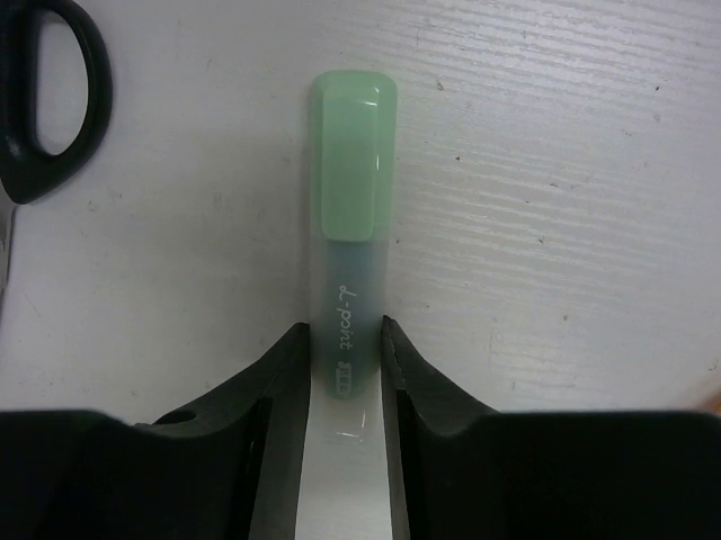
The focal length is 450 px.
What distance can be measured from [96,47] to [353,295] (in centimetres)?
10.2

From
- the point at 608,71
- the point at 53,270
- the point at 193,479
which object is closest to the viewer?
the point at 193,479

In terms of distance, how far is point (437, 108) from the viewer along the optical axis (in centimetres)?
12.9

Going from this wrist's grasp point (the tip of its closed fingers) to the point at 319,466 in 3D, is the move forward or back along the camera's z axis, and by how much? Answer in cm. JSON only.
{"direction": "forward", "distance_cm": 2.0}

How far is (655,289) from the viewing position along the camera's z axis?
14.2 centimetres

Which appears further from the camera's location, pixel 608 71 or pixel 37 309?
pixel 37 309

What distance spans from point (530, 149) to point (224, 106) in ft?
0.300

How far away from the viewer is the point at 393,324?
136 mm

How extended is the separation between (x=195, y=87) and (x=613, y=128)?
0.123 meters

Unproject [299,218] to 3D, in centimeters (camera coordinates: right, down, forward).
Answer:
(-2.0, -1.7, 14.1)

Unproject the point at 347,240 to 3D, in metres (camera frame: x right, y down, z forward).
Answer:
(-0.004, -0.009, 0.129)

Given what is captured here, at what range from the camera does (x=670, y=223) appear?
13.5 centimetres

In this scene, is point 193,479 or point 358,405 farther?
point 358,405

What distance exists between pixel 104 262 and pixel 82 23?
7.2cm

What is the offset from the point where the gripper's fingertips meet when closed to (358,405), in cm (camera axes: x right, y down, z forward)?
(0.4, 2.6, 0.3)

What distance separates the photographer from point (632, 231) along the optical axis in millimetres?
137

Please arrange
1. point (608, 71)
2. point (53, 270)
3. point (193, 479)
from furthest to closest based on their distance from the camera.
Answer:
point (53, 270)
point (608, 71)
point (193, 479)

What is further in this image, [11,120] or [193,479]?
[11,120]

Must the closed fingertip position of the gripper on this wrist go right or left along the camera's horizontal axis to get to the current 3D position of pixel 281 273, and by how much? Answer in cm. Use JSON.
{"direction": "left", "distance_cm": 2.2}

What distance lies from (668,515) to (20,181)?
171 millimetres

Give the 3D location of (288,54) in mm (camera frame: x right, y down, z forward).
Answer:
(-21, -63, 126)

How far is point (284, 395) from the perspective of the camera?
3.61 inches

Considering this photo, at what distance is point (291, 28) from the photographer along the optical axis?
0.124 meters

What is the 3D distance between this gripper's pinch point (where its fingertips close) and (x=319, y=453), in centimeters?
5.3

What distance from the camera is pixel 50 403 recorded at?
166 mm

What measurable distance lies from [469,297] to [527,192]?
37mm

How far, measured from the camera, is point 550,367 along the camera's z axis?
0.498 feet
